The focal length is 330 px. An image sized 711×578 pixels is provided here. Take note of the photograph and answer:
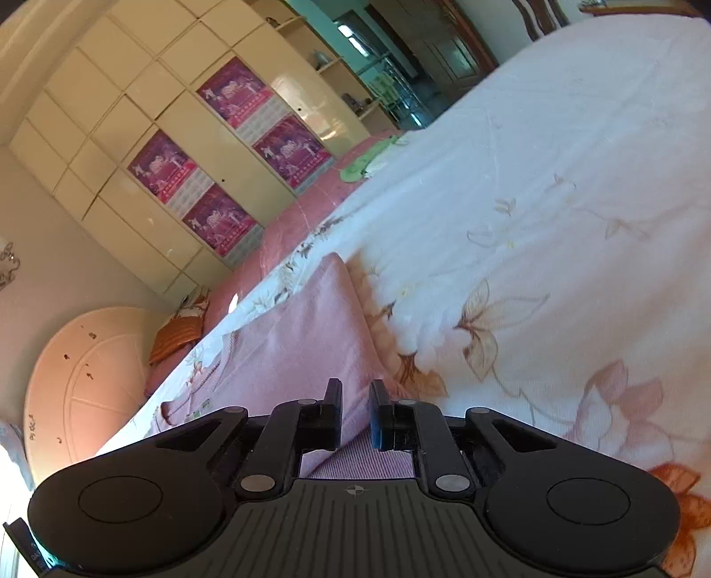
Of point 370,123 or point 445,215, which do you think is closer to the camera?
point 445,215

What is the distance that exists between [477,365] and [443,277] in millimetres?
80

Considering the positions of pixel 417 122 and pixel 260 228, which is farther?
pixel 417 122

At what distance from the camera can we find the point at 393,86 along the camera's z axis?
11.312ft

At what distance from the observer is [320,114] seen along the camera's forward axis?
2077 millimetres

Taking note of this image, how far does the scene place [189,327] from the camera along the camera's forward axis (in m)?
1.645

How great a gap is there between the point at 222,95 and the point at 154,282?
148.6 cm

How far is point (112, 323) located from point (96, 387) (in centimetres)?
52.2

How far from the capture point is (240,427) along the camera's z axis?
0.083 metres

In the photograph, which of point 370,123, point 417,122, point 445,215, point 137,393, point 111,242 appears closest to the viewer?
point 445,215

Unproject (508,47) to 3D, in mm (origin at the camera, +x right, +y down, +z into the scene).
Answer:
(1115, -1929, 1701)

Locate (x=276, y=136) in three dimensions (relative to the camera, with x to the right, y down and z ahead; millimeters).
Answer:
(-571, -1205, 2066)

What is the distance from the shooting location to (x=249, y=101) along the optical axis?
1.885 m

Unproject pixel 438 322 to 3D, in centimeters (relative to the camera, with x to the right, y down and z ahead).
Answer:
(5.2, 0.9, 20.8)

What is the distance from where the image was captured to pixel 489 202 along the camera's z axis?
246mm

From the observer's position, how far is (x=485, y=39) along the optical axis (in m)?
1.808

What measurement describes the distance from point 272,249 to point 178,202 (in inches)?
46.75

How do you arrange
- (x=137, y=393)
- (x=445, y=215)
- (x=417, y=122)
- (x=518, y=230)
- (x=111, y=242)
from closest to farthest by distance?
(x=518, y=230)
(x=445, y=215)
(x=137, y=393)
(x=111, y=242)
(x=417, y=122)

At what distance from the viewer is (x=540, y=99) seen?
287mm

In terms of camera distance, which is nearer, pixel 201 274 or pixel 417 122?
pixel 201 274

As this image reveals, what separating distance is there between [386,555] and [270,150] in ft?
8.001

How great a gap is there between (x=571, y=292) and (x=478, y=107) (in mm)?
350

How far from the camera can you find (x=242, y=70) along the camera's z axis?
1756 mm
